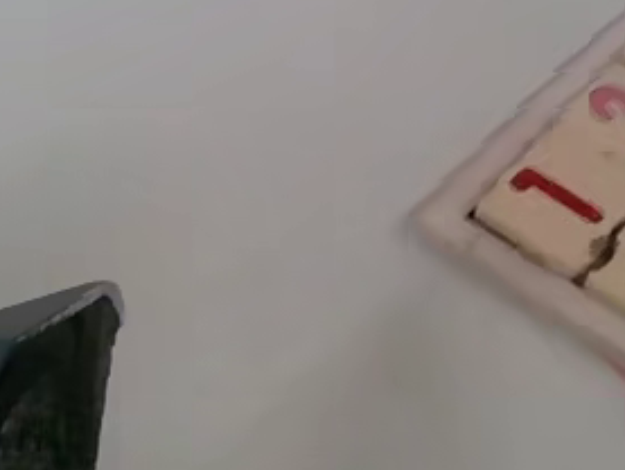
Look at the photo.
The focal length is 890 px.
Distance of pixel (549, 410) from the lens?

Approximately 16.5 cm.

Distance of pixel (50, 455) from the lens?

Approximately 8.2 cm.

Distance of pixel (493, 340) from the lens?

Approximately 17.4 cm.

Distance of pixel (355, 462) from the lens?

Approximately 15.5 cm.

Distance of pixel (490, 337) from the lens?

Approximately 17.4 cm.

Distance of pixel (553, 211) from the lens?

Approximately 19.2 cm.

